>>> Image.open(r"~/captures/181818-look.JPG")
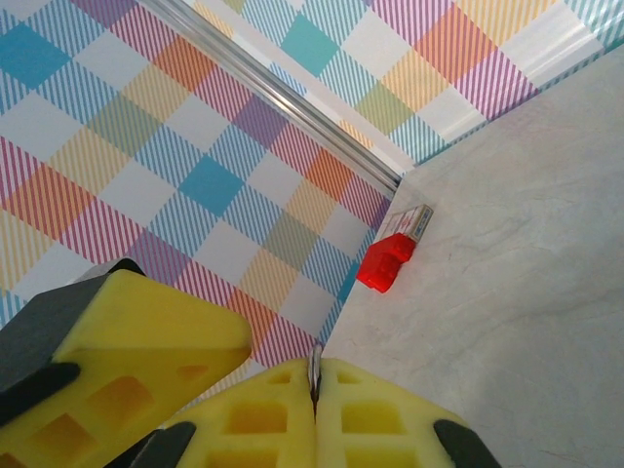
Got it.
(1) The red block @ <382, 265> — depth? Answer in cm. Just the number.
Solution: 54.8
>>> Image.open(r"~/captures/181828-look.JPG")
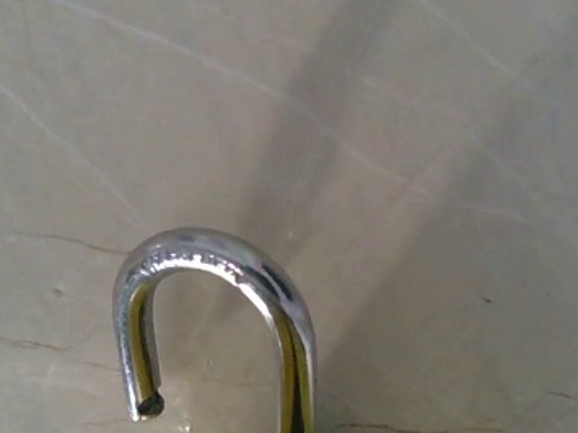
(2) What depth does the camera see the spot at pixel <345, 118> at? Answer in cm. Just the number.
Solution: 7.9
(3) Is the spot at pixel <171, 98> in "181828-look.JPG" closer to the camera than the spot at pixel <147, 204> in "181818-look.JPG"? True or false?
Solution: True
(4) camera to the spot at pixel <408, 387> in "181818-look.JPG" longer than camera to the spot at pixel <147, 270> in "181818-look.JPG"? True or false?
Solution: False
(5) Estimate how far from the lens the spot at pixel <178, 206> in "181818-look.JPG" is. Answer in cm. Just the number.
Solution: 64.8
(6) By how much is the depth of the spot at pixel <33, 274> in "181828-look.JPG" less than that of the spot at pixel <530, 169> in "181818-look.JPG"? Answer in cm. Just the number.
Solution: 35.0
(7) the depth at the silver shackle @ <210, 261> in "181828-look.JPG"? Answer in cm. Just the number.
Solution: 7.8
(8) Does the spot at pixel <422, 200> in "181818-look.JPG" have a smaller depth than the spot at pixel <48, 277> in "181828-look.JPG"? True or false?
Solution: False
